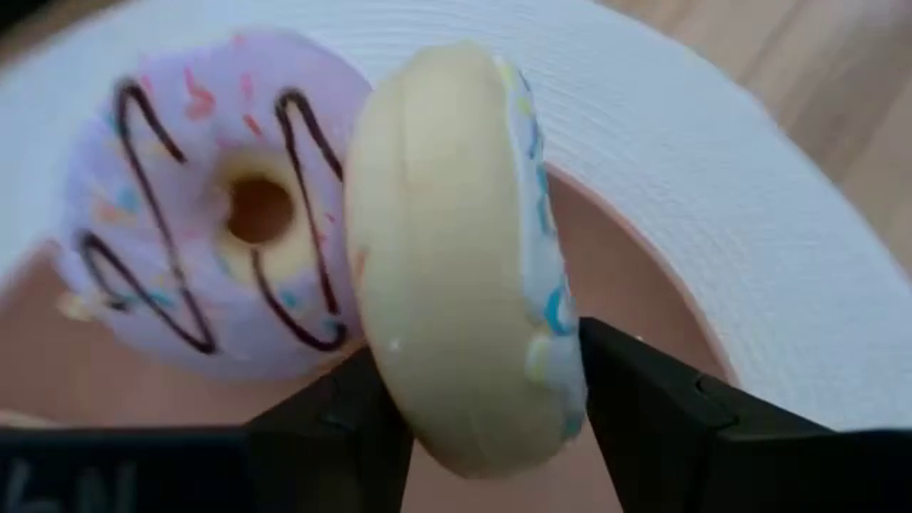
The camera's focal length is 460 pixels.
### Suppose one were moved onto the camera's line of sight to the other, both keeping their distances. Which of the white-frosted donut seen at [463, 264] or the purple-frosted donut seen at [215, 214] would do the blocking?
the white-frosted donut

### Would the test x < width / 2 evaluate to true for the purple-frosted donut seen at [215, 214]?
yes

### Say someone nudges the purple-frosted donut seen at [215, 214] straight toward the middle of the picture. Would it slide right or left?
right

